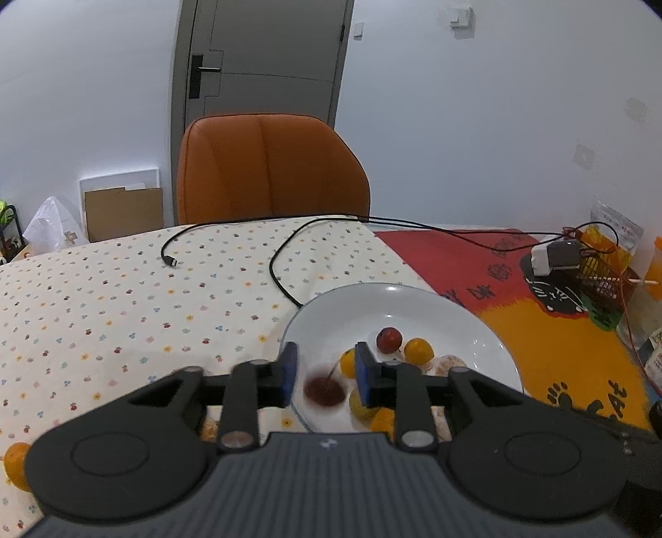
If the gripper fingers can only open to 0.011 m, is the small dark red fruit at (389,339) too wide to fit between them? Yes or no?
Yes.
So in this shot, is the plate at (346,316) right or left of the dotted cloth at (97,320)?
right
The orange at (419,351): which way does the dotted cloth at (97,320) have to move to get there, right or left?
right
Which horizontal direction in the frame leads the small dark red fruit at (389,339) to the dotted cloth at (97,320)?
left
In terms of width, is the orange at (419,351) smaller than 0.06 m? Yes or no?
Yes.
